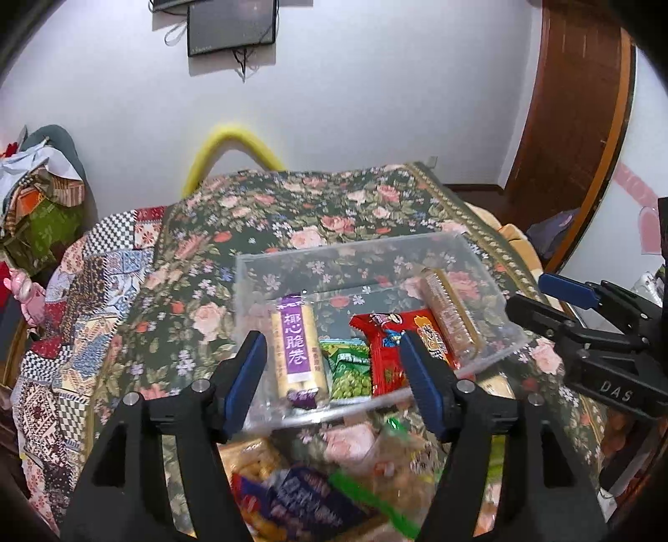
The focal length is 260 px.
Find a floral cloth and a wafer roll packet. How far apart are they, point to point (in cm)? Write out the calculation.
Floral cloth: pixel (175, 334), depth ≈ 24.9 cm
Wafer roll packet: pixel (297, 358), depth ≈ 22.3 cm
Difference across the image ≈ 15.1 cm
Depth difference = 24.9 − 22.3 = 2.6 cm
Total distance = √(difference across the image² + depth difference²) = √(15.1² + 2.6²) = 15.3 cm
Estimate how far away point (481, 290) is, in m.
0.247
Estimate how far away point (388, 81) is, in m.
1.090
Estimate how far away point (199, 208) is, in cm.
46.4
